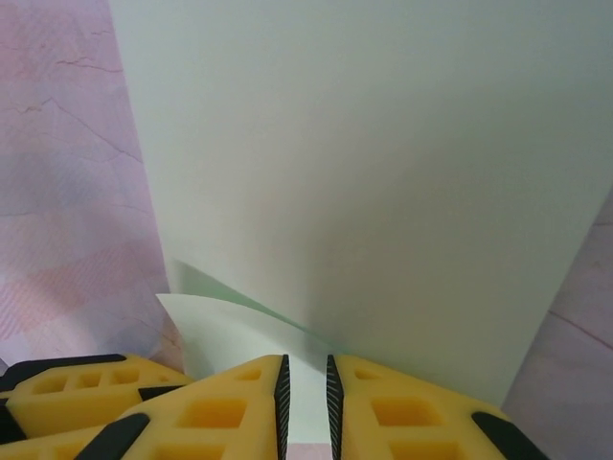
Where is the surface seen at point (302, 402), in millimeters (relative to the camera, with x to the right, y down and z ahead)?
(0, 50, 109)

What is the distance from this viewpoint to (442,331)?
0.076 m

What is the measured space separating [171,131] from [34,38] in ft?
0.260

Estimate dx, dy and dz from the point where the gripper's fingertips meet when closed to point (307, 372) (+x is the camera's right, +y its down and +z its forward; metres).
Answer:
(0.000, 0.004, 0.010)

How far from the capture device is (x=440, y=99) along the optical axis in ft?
0.209

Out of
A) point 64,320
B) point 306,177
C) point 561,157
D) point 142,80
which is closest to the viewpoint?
point 561,157

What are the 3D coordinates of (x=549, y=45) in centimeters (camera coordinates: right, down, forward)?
(3.5, -2.6, 5.3)

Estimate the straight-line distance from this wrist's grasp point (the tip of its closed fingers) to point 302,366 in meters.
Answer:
0.011

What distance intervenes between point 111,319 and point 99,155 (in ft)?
0.257

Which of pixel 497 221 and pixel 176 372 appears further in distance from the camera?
pixel 176 372

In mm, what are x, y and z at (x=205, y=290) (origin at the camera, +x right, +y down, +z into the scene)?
(-31, 19, 121)

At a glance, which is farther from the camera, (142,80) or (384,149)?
(142,80)

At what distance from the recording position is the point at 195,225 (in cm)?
11.3

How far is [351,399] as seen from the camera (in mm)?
67

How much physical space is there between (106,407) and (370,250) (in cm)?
11.0

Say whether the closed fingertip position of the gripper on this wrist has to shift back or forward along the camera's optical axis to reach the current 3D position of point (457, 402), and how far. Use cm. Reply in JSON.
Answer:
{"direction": "back", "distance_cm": 2.7}

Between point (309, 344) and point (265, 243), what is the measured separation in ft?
0.095

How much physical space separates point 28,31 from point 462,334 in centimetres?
17.3

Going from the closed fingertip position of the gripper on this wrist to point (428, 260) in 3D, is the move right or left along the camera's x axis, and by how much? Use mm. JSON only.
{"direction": "right", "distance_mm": 23}

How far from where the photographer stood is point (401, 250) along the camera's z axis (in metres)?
0.076

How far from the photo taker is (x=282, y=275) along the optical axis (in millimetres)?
99

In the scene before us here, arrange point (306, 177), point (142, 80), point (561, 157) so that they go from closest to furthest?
point (561, 157) → point (306, 177) → point (142, 80)

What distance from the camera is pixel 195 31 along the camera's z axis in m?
0.090

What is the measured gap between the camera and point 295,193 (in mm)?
87

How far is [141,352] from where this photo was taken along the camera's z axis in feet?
0.533

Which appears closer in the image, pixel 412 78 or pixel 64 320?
pixel 412 78

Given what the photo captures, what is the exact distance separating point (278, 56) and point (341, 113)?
0.019 metres
